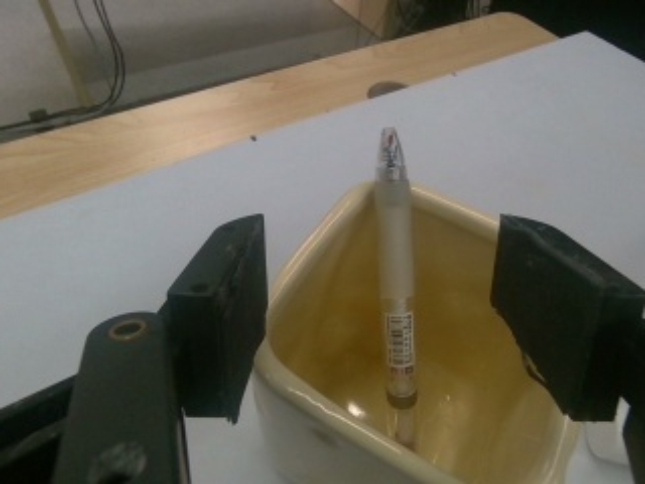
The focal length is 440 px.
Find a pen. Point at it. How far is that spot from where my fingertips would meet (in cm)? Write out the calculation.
Where the fingertips would meet: at (376, 266), depth ~ 11.2 cm
Pen: at (392, 176), depth ~ 12.9 cm
Ahead = object depth - fingertip depth = 12.9 - 11.2 = 1.7 cm
Right of the fingertips ~ 0.6 cm
Down from the fingertips ~ -2.6 cm
Total distance = sqrt(ahead**2 + right**2 + down**2) = sqrt(1.7**2 + 0.6**2 + (-2.6)**2) = 3.2 cm
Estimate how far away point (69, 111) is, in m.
1.434
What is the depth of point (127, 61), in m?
1.517
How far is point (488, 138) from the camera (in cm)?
34.7
